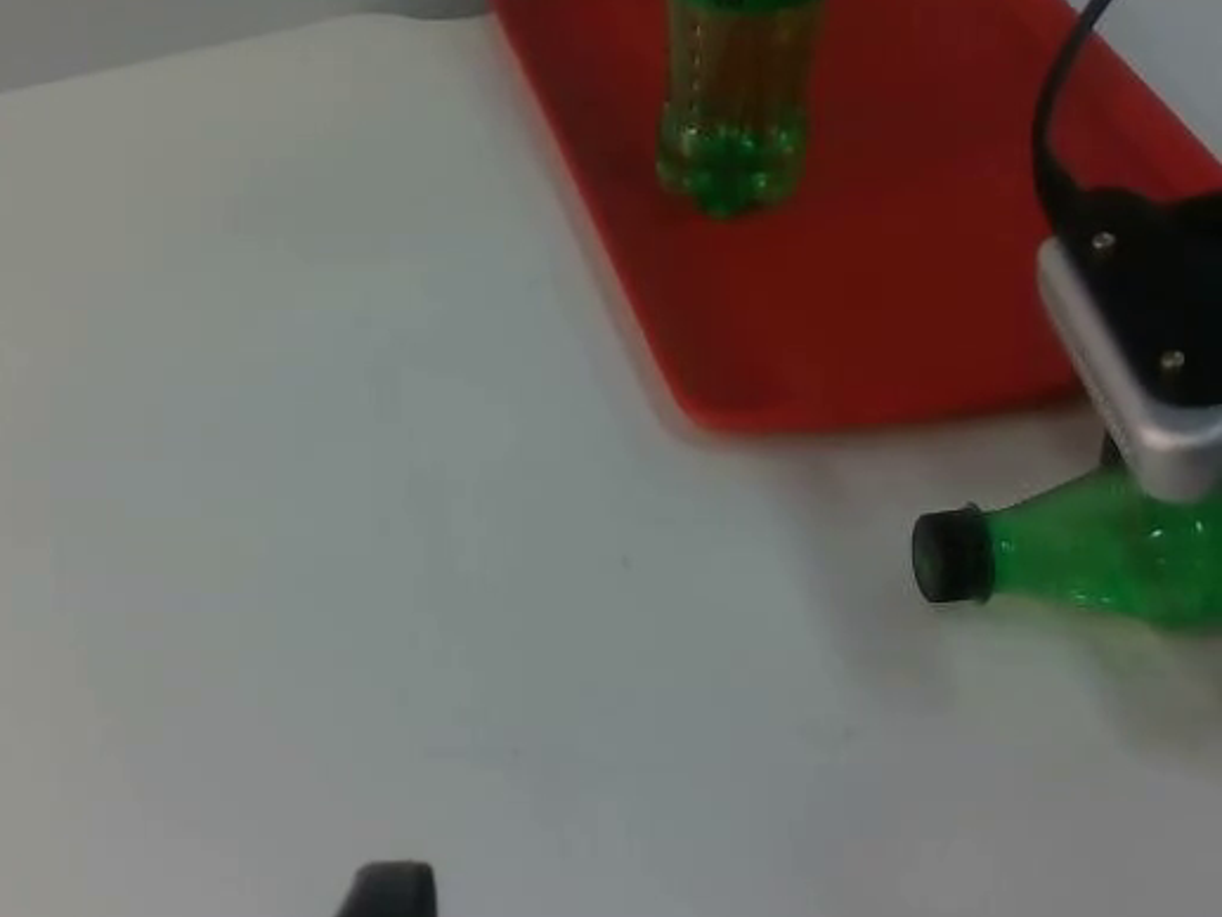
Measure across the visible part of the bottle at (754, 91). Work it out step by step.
Actual size ≈ 5.4 cm
Edge pixels: (669, 88), (803, 94)
Apparent size = sqrt((803 - 669)^2 + (94 - 88)^2) = 134 px
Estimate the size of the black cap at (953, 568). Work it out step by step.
Actual size ≈ 2.8 cm
Edge pixels: (953, 511), (953, 601)
Apparent size = 601 - 511 = 90 px
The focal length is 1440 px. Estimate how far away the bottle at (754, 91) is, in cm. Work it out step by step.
Depth = focal length * actual size / apparent size = 1440 * 5.4 / 134 = 58.0 cm
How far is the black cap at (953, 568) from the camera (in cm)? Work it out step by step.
Depth = focal length * actual size / apparent size = 1440 * 2.8 / 90 = 44.8 cm
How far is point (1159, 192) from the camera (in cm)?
61.4
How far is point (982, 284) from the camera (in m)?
0.583
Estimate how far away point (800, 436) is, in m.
0.540
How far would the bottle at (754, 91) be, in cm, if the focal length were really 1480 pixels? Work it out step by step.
Depth = focal length * actual size / apparent size = 1480 * 5.4 / 134 = 59.6 cm
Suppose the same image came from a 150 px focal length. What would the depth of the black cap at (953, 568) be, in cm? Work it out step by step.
Depth = focal length * actual size / apparent size = 150 * 2.8 / 90 = 4.7 cm
